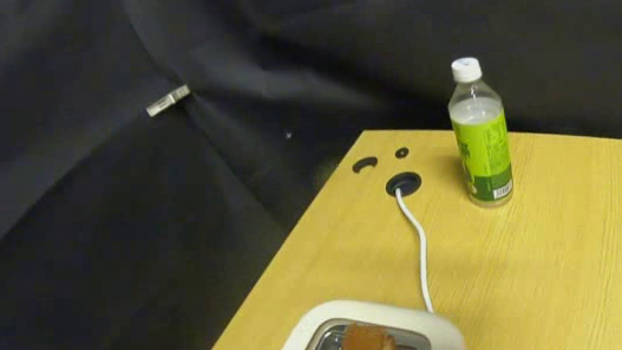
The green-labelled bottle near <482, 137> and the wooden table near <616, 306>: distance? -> About 10.0 inches
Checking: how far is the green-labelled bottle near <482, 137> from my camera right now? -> About 15.6 inches
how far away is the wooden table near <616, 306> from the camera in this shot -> About 10.5 inches
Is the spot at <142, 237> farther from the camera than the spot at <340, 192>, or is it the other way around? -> The spot at <142, 237>
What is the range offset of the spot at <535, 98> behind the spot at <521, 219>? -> About 4.3 inches
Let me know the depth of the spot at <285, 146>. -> About 35.3 inches
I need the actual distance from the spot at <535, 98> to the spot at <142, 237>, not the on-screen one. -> About 31.1 inches
